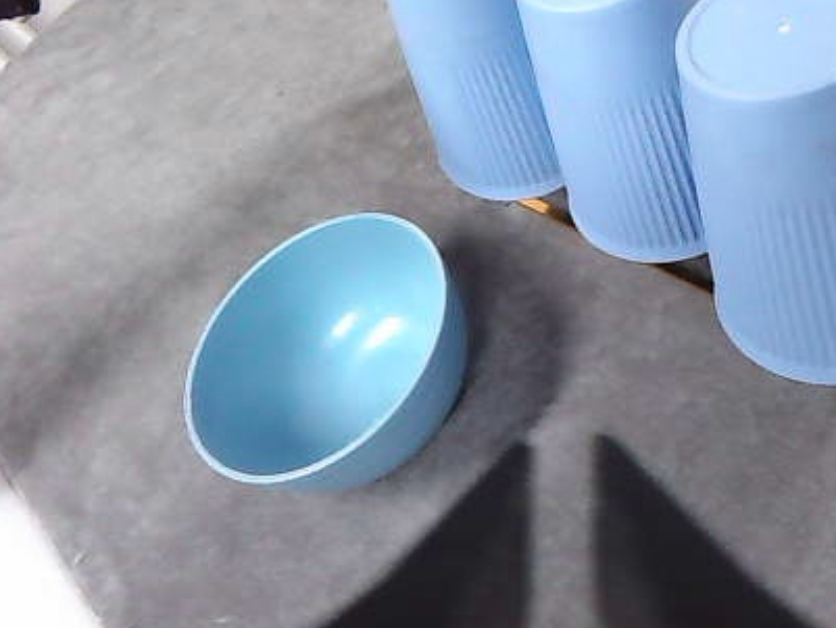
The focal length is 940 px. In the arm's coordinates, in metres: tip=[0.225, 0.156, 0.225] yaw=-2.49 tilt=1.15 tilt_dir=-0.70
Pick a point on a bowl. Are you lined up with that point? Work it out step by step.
Bowl: at (324, 353)
Going straight down, the gripper lands: below the picture
Offset right in the picture ≈ -0.195 m
Offset up in the picture ≈ 0.184 m
Picture right, in the arm's axes = (cos(yaw), sin(yaw)) = (cos(-2.49), sin(-2.49)) = (-0.795, -0.606)
Picture up, in the arm's axes = (-sin(yaw), cos(yaw)) = (0.606, -0.795)
Move = offset right * picture right + offset up * picture up = -0.195 * (-0.795, -0.606) + 0.184 * (0.606, -0.795) = (0.267, -0.028) m
Target = tip + move = (0.225, 0.156) + (0.267, -0.028) = (0.492, 0.128) m
Distance to move = sqrt(0.267^2 + (-0.028)^2) = 0.268 m
Lined up (within 0.02 m)? 0.268 >= 0.02, so no
